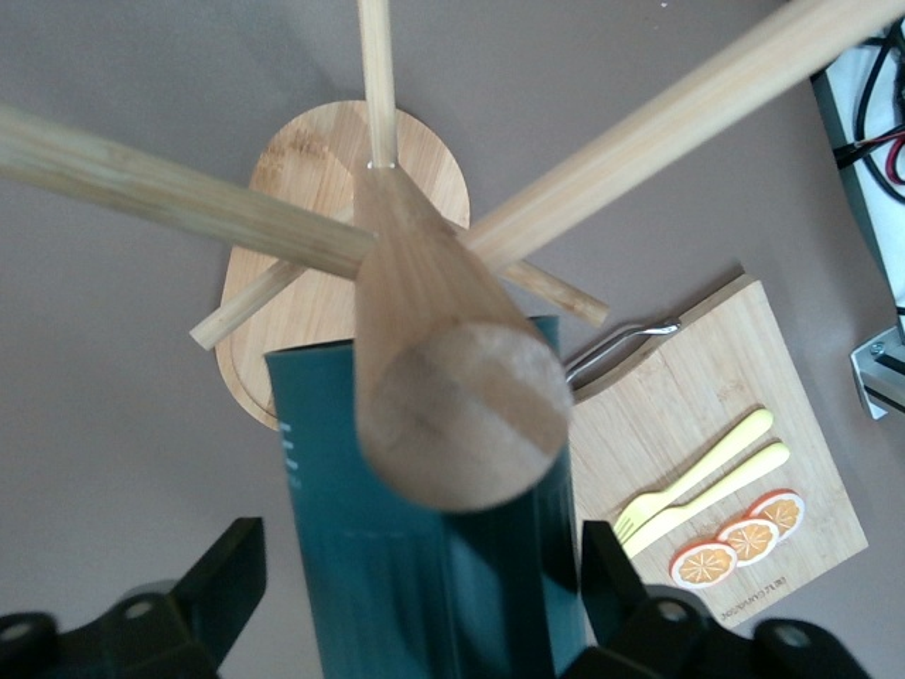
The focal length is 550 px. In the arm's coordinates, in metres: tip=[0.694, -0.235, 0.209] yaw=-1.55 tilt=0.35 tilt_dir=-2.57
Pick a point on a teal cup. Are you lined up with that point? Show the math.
Teal cup: pixel (422, 593)
Spot straight below the gripper: (379, 322)
Gap right in the picture ≈ -0.006 m (measured parallel to the ground, though from here the point appears right of the landing spot)
Gap up in the picture ≈ 0.036 m (measured parallel to the ground, though from here the point appears below the landing spot)
Picture right, in the arm's axes = (cos(yaw), sin(yaw)) = (cos(-1.55), sin(-1.55)) = (0.021, -1.000)
Picture up, in the arm's axes = (-sin(yaw), cos(yaw)) = (1.000, 0.021)
Move = gap right × picture right + gap up × picture up = -0.006 × (0.021, -1.000) + 0.036 × (1.000, 0.021) = (0.036, 0.007) m
New position = tip + move = (0.694, -0.235) + (0.036, 0.007) = (0.730, -0.228) m
Distance to move = √(0.036² + 0.007²) = 0.037 m
Lined up (within 0.02 m)? 0.037 ≥ 0.02, so no
